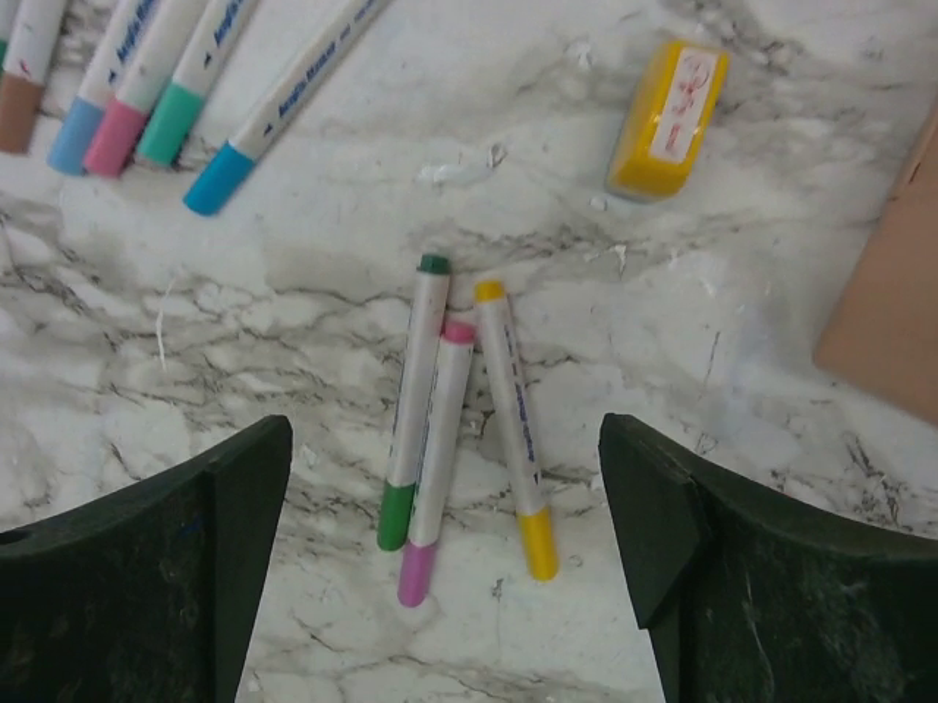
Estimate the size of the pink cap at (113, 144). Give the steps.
True size: about 3.0 cm
Endpoints: (99, 175), (130, 107)
Apparent size = sqrt((130 - 99)^2 + (175 - 107)^2) = 75 px
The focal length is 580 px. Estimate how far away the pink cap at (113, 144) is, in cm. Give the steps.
Distance from the camera = focal length * true size / apparent size = 580 * 3.0 / 75 = 23.2 cm
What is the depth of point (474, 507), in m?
0.241
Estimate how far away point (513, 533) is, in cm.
24.2
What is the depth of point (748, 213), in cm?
20.6
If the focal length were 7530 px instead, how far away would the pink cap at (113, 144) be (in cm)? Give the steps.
Distance from the camera = focal length * true size / apparent size = 7530 * 3.0 / 75 = 301.2 cm
